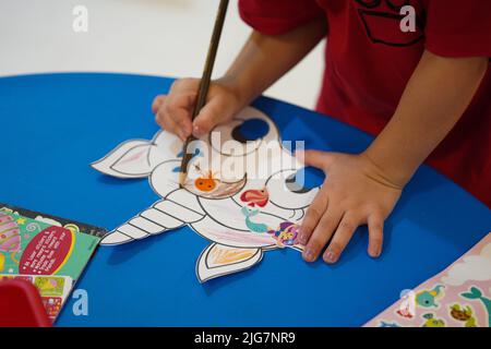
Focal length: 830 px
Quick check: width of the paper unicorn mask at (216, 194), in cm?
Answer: The physical width of the paper unicorn mask at (216, 194) comes out to 18.2 cm.
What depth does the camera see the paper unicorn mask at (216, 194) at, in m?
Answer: The range from the camera to the paper unicorn mask at (216, 194) is 0.859 m.
